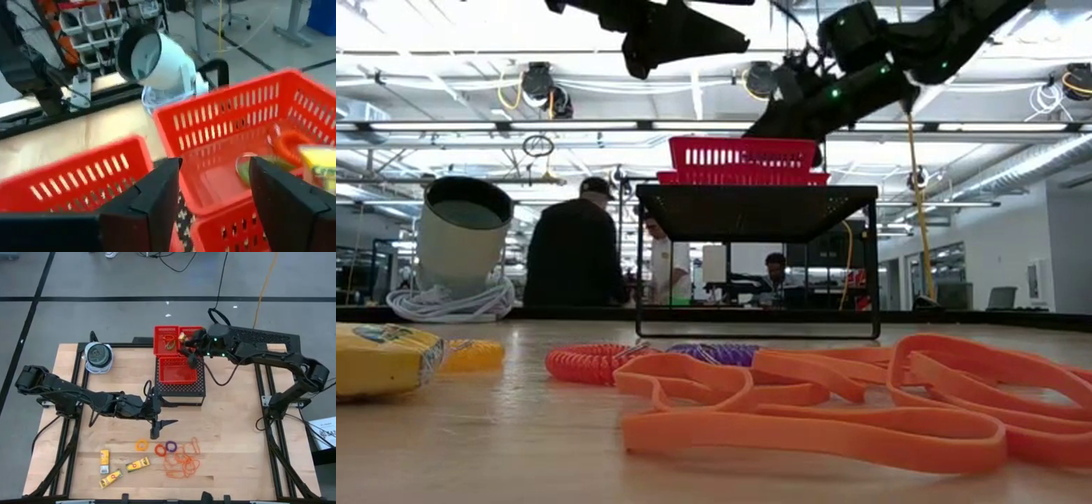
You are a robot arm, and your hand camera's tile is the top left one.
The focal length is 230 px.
* **left or right the yellow packet near (334, 174):** right
* **the yellow packet near (334, 174) distance from viewpoint:** 11 cm
